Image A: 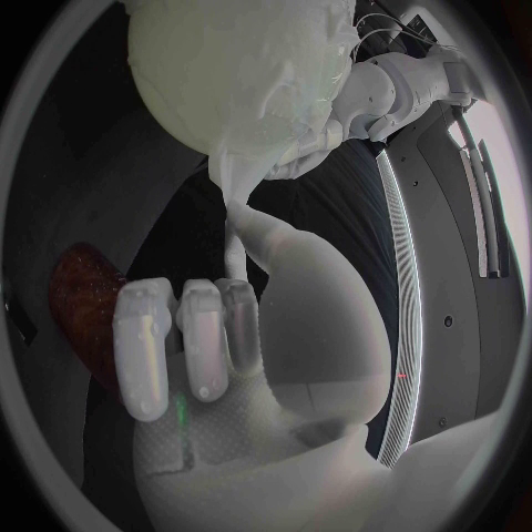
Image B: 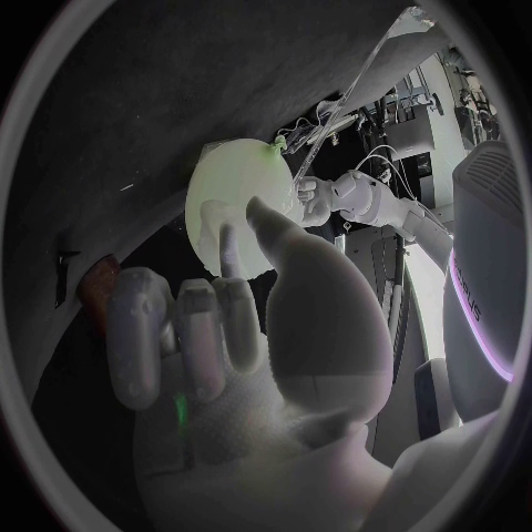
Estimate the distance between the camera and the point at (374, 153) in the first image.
171.3 cm
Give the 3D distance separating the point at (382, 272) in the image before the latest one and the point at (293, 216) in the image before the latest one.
91.6 cm
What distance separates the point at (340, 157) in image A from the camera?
123.0 cm
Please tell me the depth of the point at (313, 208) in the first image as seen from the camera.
86.4 cm
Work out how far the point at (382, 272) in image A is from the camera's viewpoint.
101.7 cm
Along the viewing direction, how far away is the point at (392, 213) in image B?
34.5 cm
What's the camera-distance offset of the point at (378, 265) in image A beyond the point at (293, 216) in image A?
21.3 cm
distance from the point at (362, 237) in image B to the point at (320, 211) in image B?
234.7 cm
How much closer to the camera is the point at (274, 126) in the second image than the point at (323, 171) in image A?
78.0 cm
